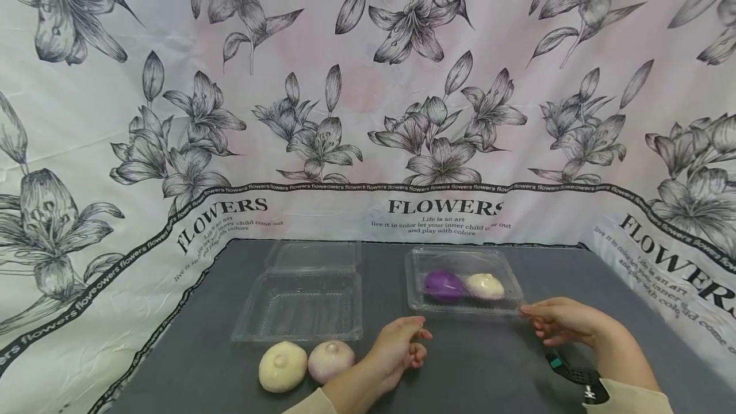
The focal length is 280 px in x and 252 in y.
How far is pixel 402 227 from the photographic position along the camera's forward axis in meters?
0.77

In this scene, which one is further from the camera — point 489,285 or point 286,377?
point 489,285

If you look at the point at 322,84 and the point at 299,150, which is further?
the point at 299,150

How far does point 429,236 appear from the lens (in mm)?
787

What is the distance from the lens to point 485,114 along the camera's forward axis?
60.8 cm

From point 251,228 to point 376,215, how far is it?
1.169 ft

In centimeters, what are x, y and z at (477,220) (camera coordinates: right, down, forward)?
(30.7, 3.7, 74.7)

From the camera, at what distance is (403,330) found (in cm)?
44.9

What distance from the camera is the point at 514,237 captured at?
0.77 m

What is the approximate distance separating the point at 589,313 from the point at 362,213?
50.6cm

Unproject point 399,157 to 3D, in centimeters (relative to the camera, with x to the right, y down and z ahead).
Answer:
(8.8, -13.2, 66.0)

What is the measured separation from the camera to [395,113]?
23.93 inches

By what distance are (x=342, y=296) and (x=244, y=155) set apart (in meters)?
0.42

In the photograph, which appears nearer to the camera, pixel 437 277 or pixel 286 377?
pixel 286 377

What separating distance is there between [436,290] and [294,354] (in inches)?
12.67

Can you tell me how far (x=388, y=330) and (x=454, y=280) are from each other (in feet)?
0.80

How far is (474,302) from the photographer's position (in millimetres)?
593

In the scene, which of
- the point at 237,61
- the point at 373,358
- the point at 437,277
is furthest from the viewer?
the point at 437,277

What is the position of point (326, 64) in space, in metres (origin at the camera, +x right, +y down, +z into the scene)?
(-0.072, -0.316, 0.556)

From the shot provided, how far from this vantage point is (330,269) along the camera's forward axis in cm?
66.8

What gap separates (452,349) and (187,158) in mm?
691

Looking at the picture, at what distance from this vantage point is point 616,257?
2.267ft

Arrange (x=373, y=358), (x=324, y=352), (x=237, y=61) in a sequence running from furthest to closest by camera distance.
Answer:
(x=237, y=61) > (x=324, y=352) > (x=373, y=358)
